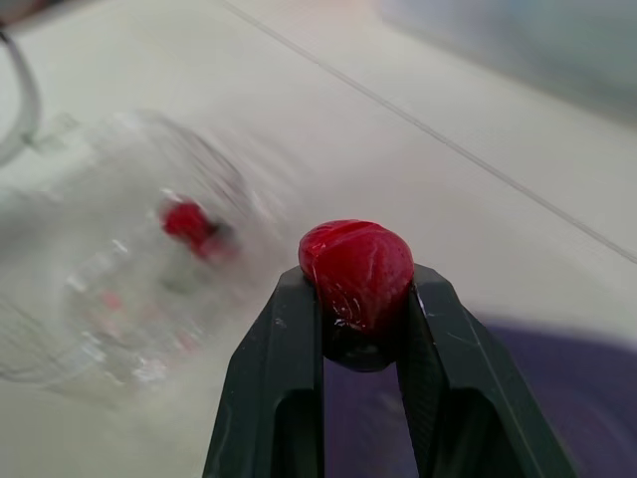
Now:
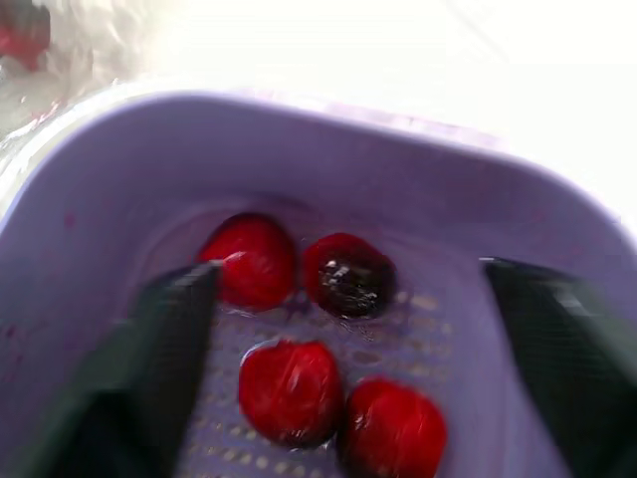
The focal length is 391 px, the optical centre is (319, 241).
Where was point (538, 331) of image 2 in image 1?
on the gripper
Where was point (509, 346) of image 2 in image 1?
on the gripper
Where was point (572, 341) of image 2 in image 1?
on the gripper
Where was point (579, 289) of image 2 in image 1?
on the gripper
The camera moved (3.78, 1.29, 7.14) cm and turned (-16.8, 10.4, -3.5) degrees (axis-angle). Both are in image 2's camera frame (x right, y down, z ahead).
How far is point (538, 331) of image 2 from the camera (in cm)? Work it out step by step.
Match in image 1: it moves with the camera, so can't triangulate
Estimated depth ≈ 7.5 cm
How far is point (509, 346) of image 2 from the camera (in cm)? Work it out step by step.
Match in image 1: it moves with the camera, so can't triangulate
Estimated depth ≈ 8.9 cm
